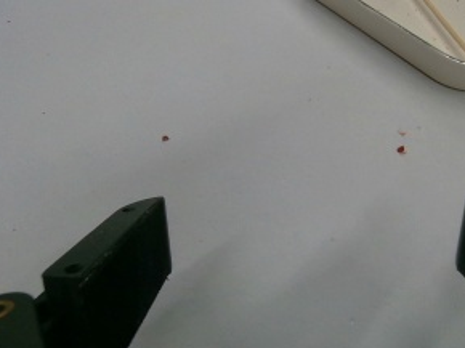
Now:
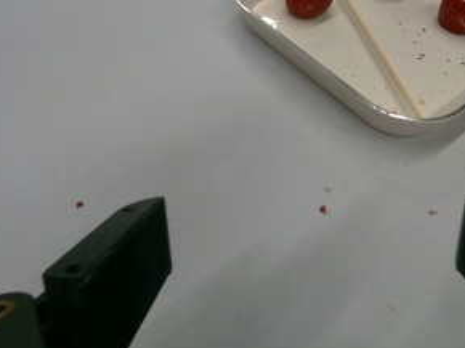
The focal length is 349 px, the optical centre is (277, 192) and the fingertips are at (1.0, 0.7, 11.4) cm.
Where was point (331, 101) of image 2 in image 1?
[394, 59]
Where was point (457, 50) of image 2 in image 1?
out of view
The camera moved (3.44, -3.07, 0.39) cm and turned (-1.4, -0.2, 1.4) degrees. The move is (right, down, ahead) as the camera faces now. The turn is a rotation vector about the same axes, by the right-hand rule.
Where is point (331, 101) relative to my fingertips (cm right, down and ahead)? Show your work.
Match in image 1: (394, 59)
Lens distortion: small
Without the rotation = (394, 59) rotated by (1.4, 0.2, -1.4) degrees = (393, 46)
Shift in x = 393 − 331 = 62 px
Pixels from centre = 393 − 277 = 116 px
Depth = (focal length × move right − pixels from centre × move ahead) ÷ shift = (349 × 3.44 − 116 × 0.39) ÷ 62 = (1200.56 − 45.24) ÷ 62 = 1155.32 ÷ 62 = 18.6 cm
Right of the camera = (x − centre x) × depth ÷ focal length = (331 − 277) × 18.6 ÷ 349 = 2.9 cm
Down from the camera = (y − centre y) × depth ÷ focal length = (101 − 192) × 18.6 ÷ 349 = -4.8 cm
From the fingertips = (right, down, depth) − fingertips = (2.9, -4.8, 18.6) − (1.0, 0.7, 11.4) = (1.9, -5.5, 7.2) cm
Would the fingertips close on that exact spot? no
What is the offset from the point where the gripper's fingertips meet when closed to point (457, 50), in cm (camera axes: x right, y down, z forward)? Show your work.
Match in image 1: out of view, so can't triangulate
Estimated depth ≈ 20.3 cm
Right of the camera ≈ 10.6 cm
Down from the camera ≈ -8.4 cm
From the fingertips = (right, down, depth) − fingertips = (10.6, -8.4, 20.3) − (1.0, 0.7, 11.4) = (9.6, -9.1, 8.9) cm
Would the fingertips close on that exact spot? no
